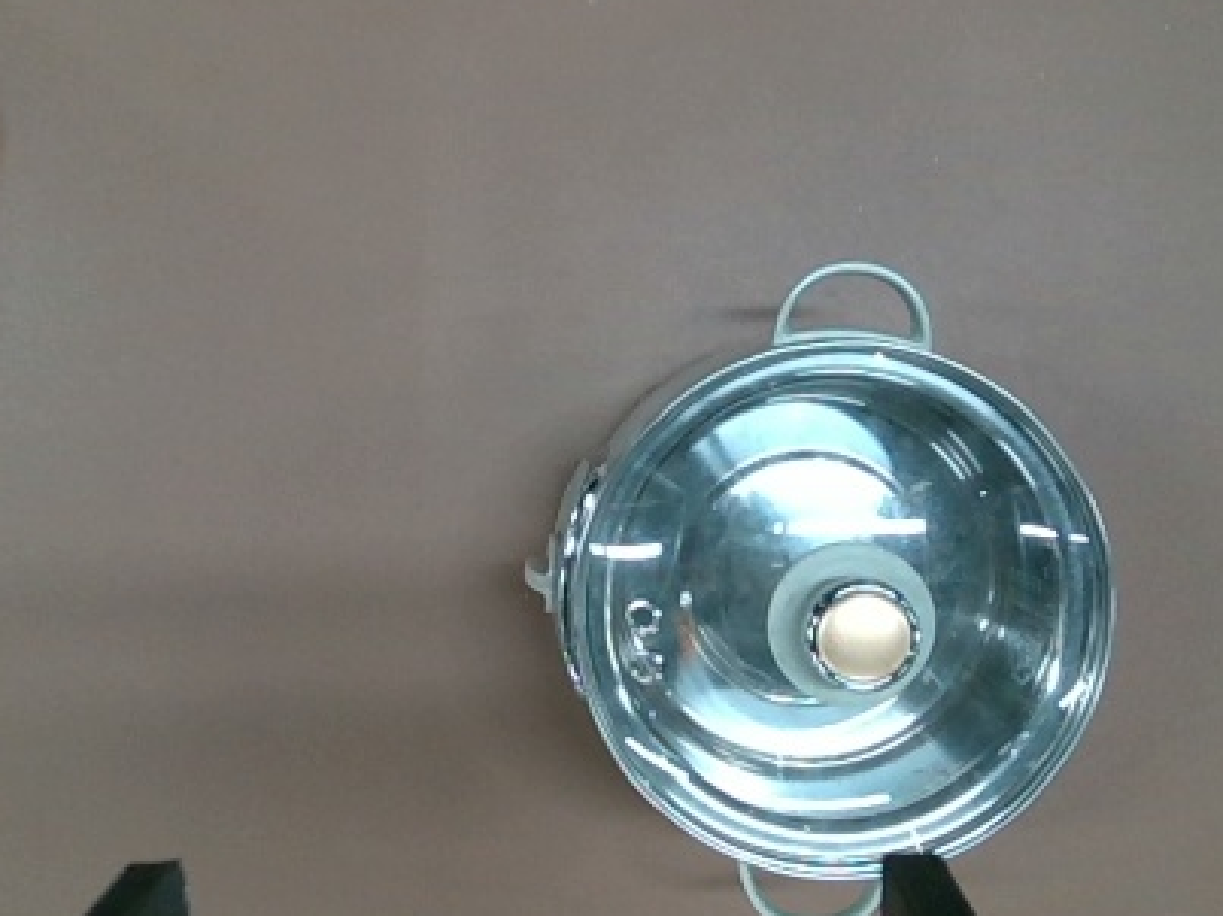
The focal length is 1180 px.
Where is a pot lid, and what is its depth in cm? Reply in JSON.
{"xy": [839, 596], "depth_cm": 46.7}
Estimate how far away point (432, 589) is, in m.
0.65
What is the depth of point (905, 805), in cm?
55.5
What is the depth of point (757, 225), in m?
0.64
